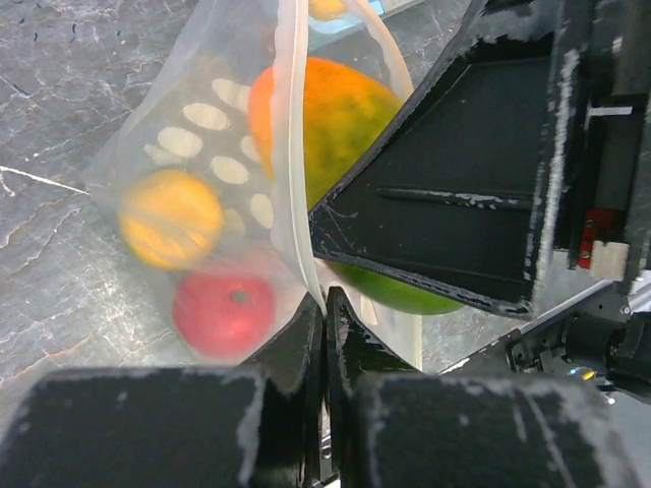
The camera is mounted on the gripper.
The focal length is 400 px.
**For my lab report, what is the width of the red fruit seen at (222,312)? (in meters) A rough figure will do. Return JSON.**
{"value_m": 0.09}

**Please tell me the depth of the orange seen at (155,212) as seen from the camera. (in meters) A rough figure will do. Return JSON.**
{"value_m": 0.31}

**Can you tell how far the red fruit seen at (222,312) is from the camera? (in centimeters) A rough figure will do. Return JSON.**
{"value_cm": 35}

